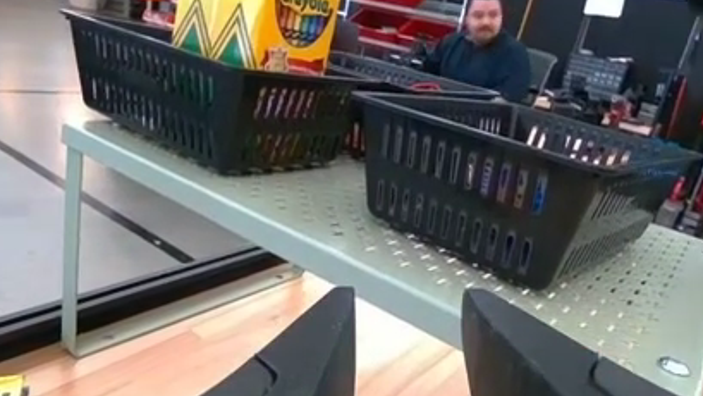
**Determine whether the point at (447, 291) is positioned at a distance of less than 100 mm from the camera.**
Nope

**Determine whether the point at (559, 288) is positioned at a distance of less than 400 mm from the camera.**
Yep

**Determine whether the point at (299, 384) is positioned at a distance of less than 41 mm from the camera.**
Nope

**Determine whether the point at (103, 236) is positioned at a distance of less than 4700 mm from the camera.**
Yep

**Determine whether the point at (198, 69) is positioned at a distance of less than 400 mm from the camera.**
Yep

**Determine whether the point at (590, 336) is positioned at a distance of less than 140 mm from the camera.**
Nope

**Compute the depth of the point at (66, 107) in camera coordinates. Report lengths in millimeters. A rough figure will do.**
About 4393 mm

